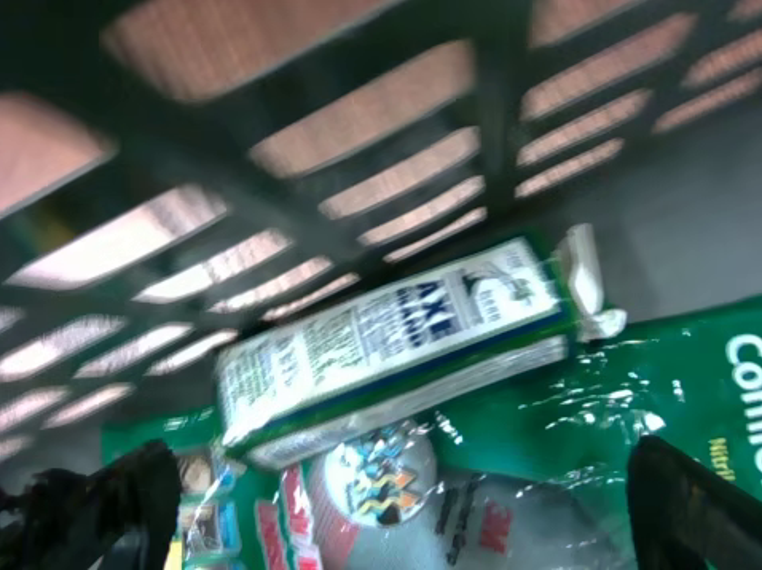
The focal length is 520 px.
- What lateral offset separates the package seen at 463,325 from the gripper's fingertips, in centimeters?
- right: 1.4 centimetres
- As the gripper's camera sees it, which way, up or down, to aim at the package seen at 463,325?
- up
- Depth of the package seen at 463,325 from the viewer, in centimeters?
- 11.9 centimetres
